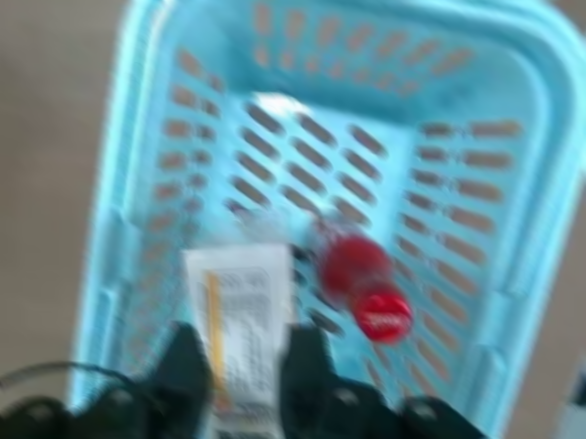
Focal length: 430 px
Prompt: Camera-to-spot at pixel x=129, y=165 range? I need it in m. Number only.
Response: 0.204

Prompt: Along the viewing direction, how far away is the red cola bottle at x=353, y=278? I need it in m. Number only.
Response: 0.247

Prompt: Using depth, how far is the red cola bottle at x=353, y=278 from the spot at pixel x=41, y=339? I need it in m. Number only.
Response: 0.331

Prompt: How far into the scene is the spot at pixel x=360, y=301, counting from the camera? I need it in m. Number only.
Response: 0.221

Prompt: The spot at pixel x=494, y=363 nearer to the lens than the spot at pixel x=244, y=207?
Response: Yes.

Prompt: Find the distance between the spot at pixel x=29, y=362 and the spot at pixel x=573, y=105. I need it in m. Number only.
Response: 0.483

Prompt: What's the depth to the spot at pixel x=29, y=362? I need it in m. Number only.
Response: 0.408

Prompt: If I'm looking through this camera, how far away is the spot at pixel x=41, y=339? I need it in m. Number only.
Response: 0.404

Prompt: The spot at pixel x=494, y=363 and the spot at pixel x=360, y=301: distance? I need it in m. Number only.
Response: 0.085

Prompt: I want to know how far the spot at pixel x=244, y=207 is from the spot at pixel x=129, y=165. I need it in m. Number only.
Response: 0.188

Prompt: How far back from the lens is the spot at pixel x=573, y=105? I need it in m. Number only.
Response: 0.209

